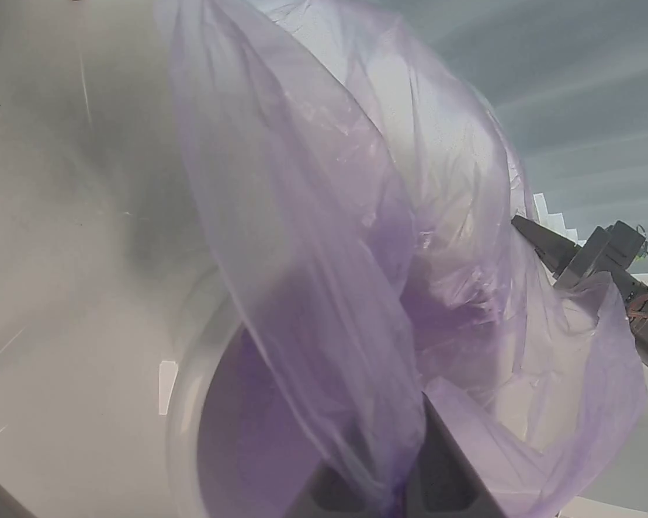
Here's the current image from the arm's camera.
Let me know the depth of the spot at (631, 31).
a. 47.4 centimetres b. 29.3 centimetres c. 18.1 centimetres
c
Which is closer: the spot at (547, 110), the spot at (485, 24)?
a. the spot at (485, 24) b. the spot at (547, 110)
a
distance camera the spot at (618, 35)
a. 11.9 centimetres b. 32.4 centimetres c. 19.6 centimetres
c
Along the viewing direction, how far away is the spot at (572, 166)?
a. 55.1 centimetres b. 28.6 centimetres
a
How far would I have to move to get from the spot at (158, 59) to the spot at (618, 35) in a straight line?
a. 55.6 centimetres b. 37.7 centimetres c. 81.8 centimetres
a
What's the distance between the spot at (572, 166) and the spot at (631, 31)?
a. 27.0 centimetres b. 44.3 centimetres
b
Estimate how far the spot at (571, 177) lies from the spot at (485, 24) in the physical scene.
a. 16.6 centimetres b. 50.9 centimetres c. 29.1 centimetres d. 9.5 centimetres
b
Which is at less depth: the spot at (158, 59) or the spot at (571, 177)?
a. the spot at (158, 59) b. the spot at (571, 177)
a
